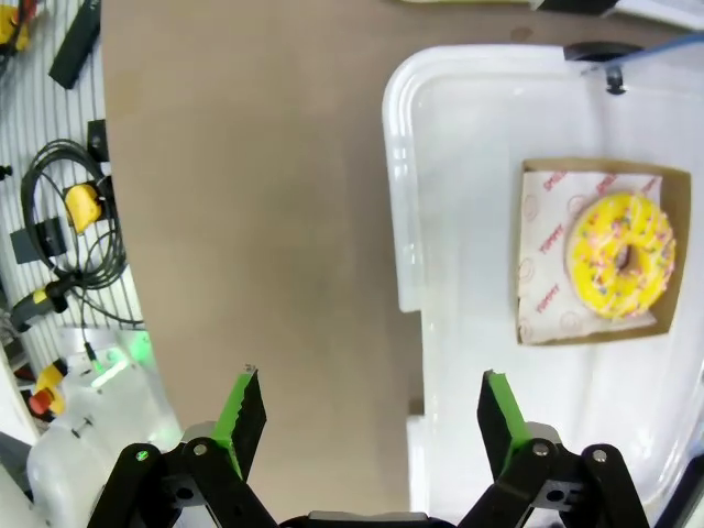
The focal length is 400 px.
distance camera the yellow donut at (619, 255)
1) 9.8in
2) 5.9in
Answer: 1
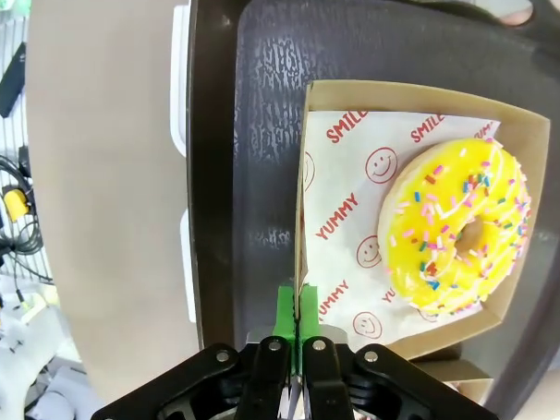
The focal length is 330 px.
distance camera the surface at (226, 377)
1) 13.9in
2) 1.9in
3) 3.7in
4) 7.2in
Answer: 3
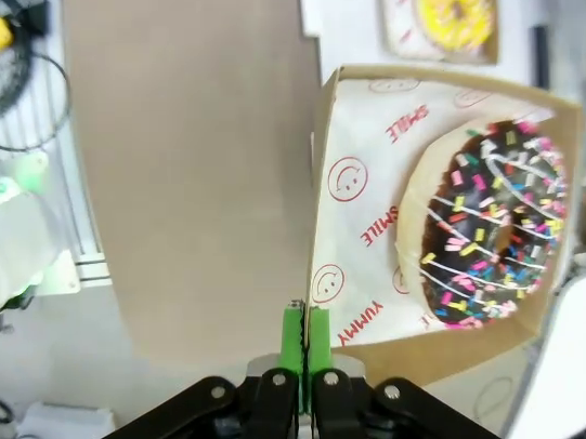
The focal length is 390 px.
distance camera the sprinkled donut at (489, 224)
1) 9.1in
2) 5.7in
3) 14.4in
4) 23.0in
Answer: 2
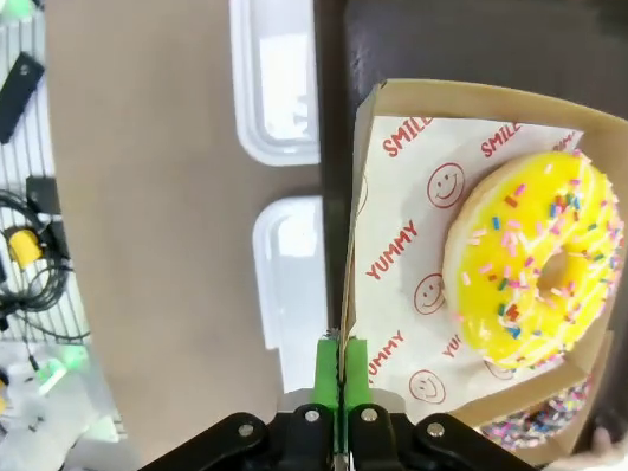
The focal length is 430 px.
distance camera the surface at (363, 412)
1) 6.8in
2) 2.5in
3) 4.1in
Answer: 3
